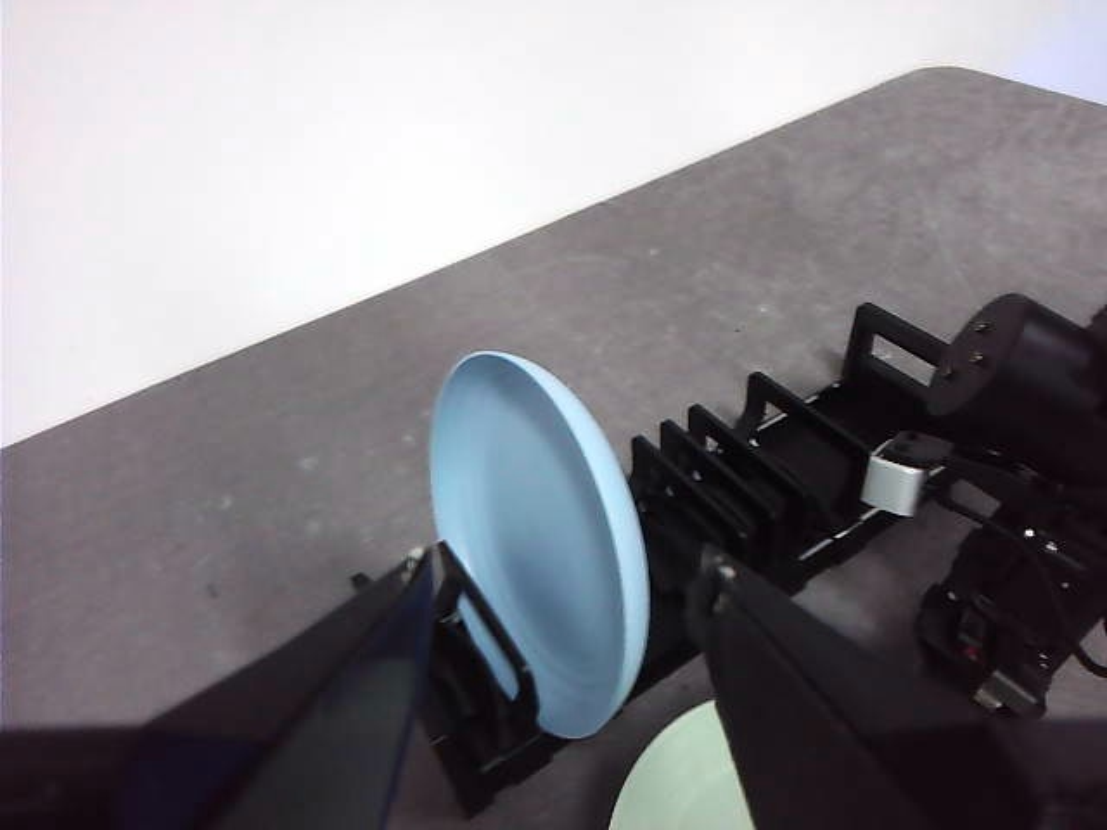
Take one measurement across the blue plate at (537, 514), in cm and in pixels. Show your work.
True size ~ 19.4 cm
Opposite edges: (458, 365), (629, 689)
Size in the image = sqrt((629 - 458)**2 + (689 - 365)**2) = 366 px
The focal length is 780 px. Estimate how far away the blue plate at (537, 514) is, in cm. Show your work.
Depth = focal length * true size / size in the image = 780 * 19.4 / 366 = 41.3 cm
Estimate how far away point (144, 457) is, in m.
0.678
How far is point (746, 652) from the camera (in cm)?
10.8
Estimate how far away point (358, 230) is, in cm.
78.4
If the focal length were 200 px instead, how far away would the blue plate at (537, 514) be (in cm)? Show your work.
Depth = focal length * true size / size in the image = 200 * 19.4 / 366 = 10.6 cm
